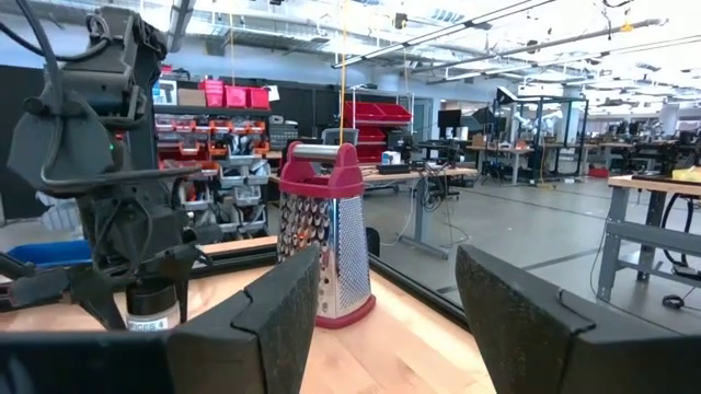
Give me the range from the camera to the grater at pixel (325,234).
The depth is 473 mm.
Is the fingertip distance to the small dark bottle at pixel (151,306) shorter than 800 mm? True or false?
true
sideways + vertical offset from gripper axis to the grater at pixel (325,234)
Aligning the claw with the grater at pixel (325,234) in the gripper's own frame takes 47 mm to the left and 156 mm down.
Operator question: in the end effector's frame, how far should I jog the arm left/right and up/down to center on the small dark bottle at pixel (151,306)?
Move 207 mm to the left and 164 mm down.
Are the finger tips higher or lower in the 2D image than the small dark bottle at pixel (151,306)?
In the 2D image, the finger tips appear higher than the small dark bottle at pixel (151,306).
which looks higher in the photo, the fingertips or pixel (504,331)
In the photo, the fingertips appear higher than pixel (504,331).
